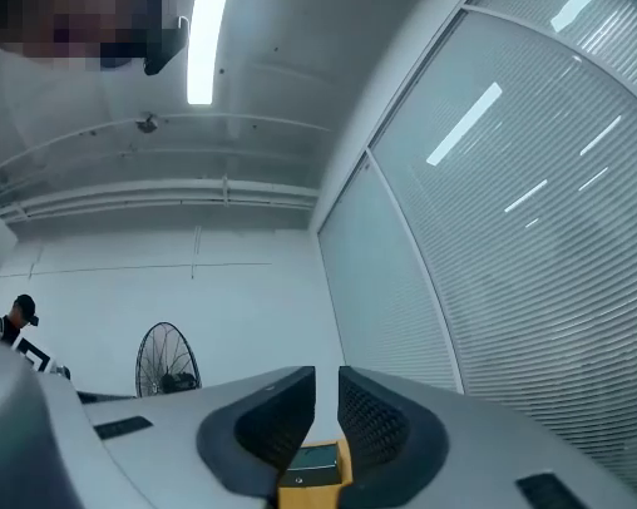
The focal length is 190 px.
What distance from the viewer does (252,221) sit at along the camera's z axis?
2.469 meters

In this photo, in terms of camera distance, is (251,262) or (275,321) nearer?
(275,321)

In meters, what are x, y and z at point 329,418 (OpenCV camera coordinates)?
(0.078, 1.464, 1.340)

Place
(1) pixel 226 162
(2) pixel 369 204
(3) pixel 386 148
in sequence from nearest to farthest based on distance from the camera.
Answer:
(3) pixel 386 148, (2) pixel 369 204, (1) pixel 226 162

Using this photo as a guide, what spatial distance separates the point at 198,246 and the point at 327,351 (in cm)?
187.4

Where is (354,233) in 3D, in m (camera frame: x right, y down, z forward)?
(0.295, -0.175, 1.552)

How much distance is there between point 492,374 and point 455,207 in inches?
29.25

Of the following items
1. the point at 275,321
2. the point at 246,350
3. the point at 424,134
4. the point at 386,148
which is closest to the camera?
the point at 424,134

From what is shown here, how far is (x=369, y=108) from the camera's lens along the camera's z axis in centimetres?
130.7

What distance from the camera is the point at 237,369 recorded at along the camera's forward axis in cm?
146.3

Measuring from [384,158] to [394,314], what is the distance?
3.430 feet

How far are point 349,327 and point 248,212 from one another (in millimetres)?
1992

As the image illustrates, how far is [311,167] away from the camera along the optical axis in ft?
8.198

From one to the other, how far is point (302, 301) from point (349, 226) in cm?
93.9

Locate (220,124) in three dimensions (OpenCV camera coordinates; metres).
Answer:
(-1.280, -1.698, 2.093)

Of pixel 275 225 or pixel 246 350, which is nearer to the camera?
pixel 246 350

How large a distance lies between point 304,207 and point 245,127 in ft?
4.585

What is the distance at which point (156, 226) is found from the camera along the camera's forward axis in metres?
2.031

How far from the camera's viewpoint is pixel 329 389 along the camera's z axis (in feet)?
4.910

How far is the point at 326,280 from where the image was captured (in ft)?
6.711

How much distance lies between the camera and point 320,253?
87.21 inches

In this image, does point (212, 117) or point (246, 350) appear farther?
point (212, 117)

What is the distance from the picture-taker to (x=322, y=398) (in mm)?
1443
